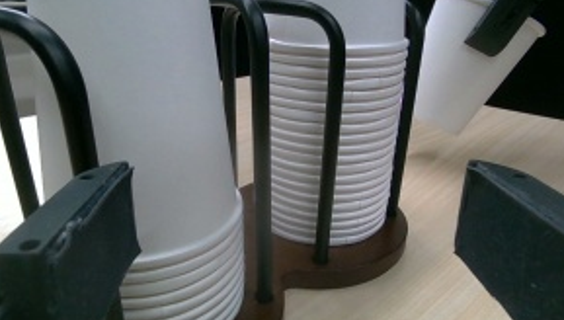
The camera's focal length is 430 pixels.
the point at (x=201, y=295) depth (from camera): 146 millimetres
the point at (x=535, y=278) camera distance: 72 millimetres
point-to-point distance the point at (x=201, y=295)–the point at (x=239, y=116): 331 millimetres
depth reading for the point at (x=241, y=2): 143 millimetres
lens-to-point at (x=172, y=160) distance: 128 millimetres
